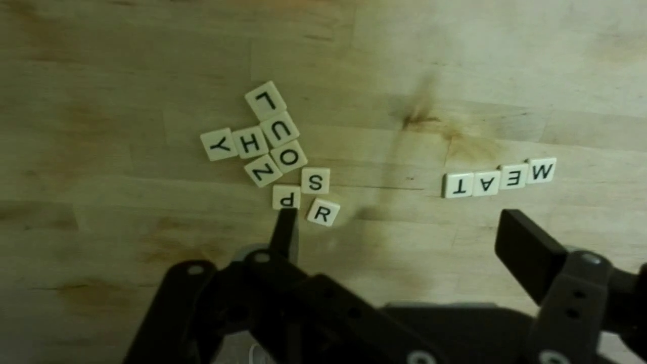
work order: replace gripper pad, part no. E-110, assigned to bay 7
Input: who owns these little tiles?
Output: can't tell from the photo
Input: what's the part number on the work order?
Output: E-110
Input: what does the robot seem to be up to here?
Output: it looks like it's arranging letter tiles to spell out words on a wooden surface.
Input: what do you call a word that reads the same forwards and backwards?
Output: a palindrome
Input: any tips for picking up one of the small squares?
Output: grip it gently by two opposite edges so it doesn't slip or bump the ones next to it.
Input: Planning a pinch grasp on the letter tiles at (289, 156): how wide is it (inches)? Format: JSON
Output: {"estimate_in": 0.8}
